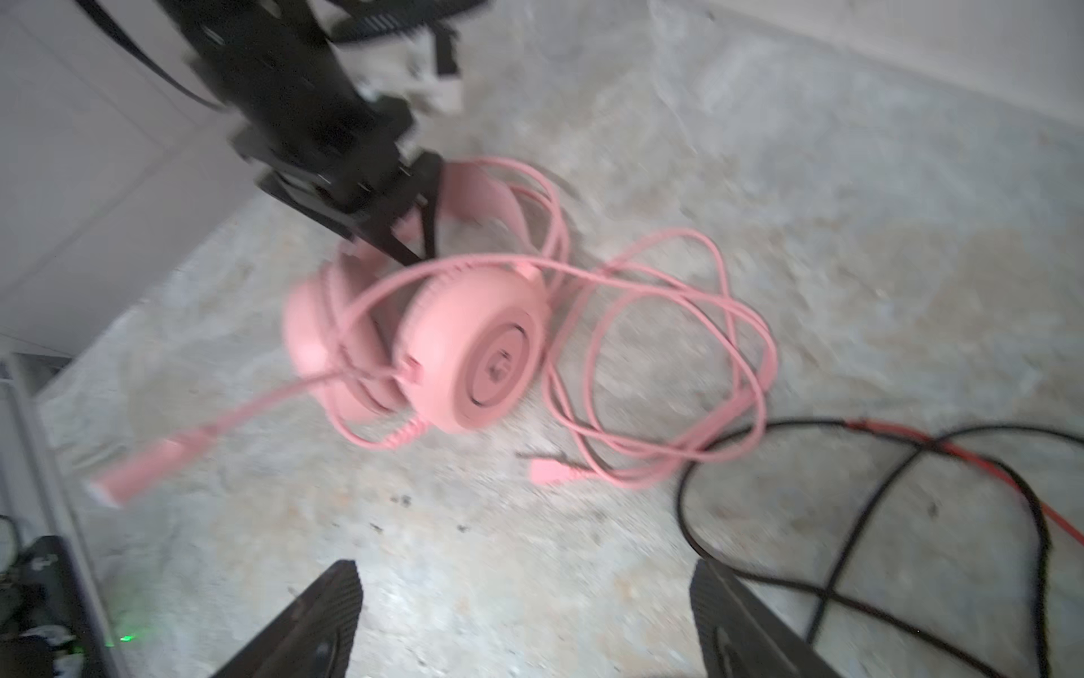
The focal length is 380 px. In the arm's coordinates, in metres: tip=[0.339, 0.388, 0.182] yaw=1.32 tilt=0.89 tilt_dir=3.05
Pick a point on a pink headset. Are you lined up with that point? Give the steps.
Pink headset: pixel (453, 359)
Spot straight below the gripper: (567, 557)
Offset right in the picture ≈ -0.046 m
Offset up in the picture ≈ 0.088 m
Picture right, in the arm's axes = (cos(yaw), sin(yaw)) = (cos(1.32), sin(1.32)) = (0.248, 0.969)
Picture up, in the arm's axes = (-sin(yaw), cos(yaw)) = (-0.969, 0.248)
Move = offset right * picture right + offset up * picture up = -0.046 * (0.248, 0.969) + 0.088 * (-0.969, 0.248) = (-0.097, -0.023) m
New position = tip + move = (0.339, 0.388) + (-0.097, -0.023) = (0.242, 0.365) m
Distance to move = sqrt((-0.097)^2 + (-0.023)^2) = 0.100 m
Lined up (within 0.02 m)? 0.100 >= 0.02, so no
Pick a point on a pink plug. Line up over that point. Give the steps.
Pink plug: pixel (551, 472)
Spot straight below the gripper: (567, 557)
Offset right in the picture ≈ -0.008 m
Offset up in the picture ≈ 0.048 m
Picture right, in the arm's axes = (cos(yaw), sin(yaw)) = (cos(1.32), sin(1.32)) = (0.248, 0.969)
Picture up, in the arm's axes = (-sin(yaw), cos(yaw)) = (-0.969, 0.248)
Move = offset right * picture right + offset up * picture up = -0.008 * (0.248, 0.969) + 0.048 * (-0.969, 0.248) = (-0.048, 0.004) m
New position = tip + move = (0.339, 0.388) + (-0.048, 0.004) = (0.291, 0.392) m
Distance to move = sqrt((-0.048)^2 + 0.004^2) = 0.048 m
Already lined up (within 0.02 m)? 0.048 >= 0.02, so no
